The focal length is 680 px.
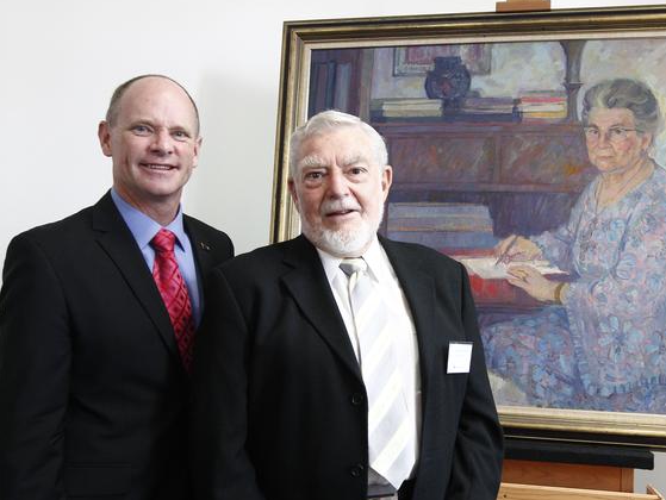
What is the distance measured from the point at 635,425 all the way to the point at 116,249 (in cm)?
159

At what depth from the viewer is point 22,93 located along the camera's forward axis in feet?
9.70

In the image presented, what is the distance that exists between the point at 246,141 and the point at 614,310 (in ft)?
5.31

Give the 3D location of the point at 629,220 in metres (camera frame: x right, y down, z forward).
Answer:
(0.95, -0.09, 2.15)

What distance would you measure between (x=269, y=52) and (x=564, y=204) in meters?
1.42

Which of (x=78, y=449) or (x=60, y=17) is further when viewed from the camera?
(x=60, y=17)

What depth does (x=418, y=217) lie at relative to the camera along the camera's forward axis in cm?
234

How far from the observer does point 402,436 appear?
1.47 m

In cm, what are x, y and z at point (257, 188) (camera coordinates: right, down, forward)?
(-32, -26, 290)

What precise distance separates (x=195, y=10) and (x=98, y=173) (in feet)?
2.69

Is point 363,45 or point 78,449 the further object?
point 363,45

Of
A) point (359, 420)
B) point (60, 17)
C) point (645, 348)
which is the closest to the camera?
point (359, 420)

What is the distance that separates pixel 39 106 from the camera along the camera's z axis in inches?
116

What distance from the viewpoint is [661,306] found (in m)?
2.09

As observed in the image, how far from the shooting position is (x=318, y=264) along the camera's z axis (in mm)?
1582

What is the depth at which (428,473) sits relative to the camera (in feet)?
4.87

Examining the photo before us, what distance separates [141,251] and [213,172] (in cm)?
132

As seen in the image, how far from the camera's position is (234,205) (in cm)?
289

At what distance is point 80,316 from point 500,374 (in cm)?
133

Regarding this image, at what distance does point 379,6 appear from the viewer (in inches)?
111

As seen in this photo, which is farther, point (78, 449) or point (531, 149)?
point (531, 149)

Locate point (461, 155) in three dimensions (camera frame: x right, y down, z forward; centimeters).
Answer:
(44, -32, 231)

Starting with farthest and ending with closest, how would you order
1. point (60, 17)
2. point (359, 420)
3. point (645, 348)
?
point (60, 17) > point (645, 348) > point (359, 420)
